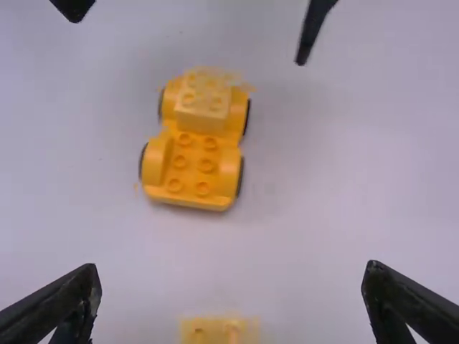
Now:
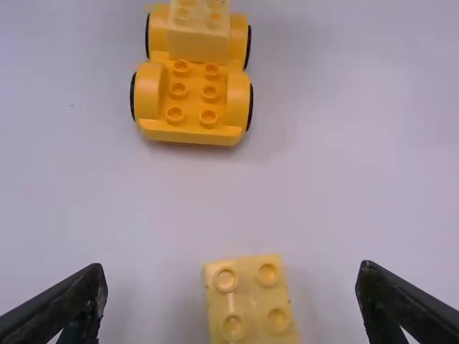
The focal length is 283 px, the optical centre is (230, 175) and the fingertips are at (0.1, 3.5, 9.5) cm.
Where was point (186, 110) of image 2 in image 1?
[184, 181]
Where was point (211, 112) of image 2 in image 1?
[205, 184]
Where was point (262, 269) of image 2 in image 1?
[227, 330]
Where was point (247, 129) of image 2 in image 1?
[237, 197]
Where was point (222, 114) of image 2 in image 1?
[214, 186]
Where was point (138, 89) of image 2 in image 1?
[146, 159]
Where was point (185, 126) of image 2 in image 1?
[182, 195]
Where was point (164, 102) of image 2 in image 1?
[167, 172]
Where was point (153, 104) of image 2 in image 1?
[157, 173]
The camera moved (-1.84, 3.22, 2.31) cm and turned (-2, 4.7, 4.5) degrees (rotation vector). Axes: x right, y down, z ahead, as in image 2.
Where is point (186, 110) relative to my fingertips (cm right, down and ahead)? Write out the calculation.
Same point in image 1: (184, 181)
Lens distortion: small
Corrected for the turn = (184, 181) rotated by (2, -4.7, -4.5) degrees = (160, 176)
Parallax in y = 176 - 110 = 66 px
Pixels from centre = 176 - 175 = 1 px
Depth = (focal length * move down - pixels from centre * move ahead) / parallax = (283 * 3.22 - 1 * 2.31) / 66 = (911.26 - 2.31) / 66 = 908.95 / 66 = 13.8 cm
Right of the camera = (x - centre x) * depth / focal length = (186 - 230) * 13.8 / 283 = -2.1 cm
Down from the camera = (y - centre y) * depth / focal length = (110 - 175) * 13.8 / 283 = -3.2 cm
Offset = (right, down, depth) - fingertips = (-2.1, -3.2, 13.8) - (0.1, 3.5, 9.5) = (-2.2, -6.7, 4.3) cm
Would closing now pinch that exact spot? no
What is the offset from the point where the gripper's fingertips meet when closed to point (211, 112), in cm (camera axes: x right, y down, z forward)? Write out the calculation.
Same point in image 1: (205, 184)
Lens distortion: small
Corrected for the turn = (205, 184) rotated by (2, -4.7, -4.5) degrees = (182, 177)
Parallax in y = 177 - 112 = 65 px
Pixels from centre = 177 - 175 = 2 px
Depth = (focal length * move down - pixels from centre * move ahead) / parallax = (283 * 3.22 - 2 * 2.31) / 65 = (911.26 - 4.62) / 65 = 906.64 / 65 = 13.9 cm
Right of the camera = (x - centre x) * depth / focal length = (211 - 230) * 13.9 / 283 = -0.9 cm
Down from the camera = (y - centre y) * depth / focal length = (112 - 175) * 13.9 / 283 = -3.1 cm
Offset = (right, down, depth) - fingertips = (-0.9, -3.1, 13.9) - (0.1, 3.5, 9.5) = (-1.0, -6.6, 4.4) cm
Would closing now pinch that exact spot? no
